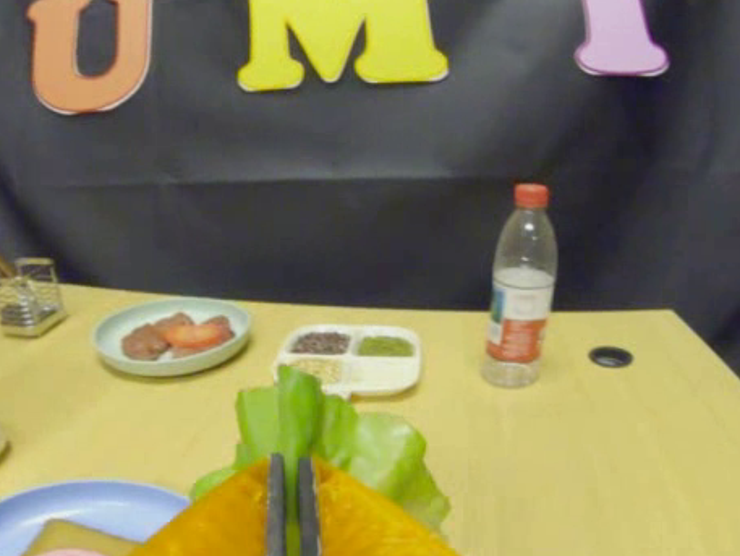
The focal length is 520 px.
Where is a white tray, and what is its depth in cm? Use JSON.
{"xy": [368, 375], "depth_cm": 54.8}
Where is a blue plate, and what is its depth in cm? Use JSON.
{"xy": [109, 504], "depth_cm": 31.3}
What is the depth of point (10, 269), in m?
0.65
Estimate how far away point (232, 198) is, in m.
0.91
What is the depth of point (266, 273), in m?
0.93
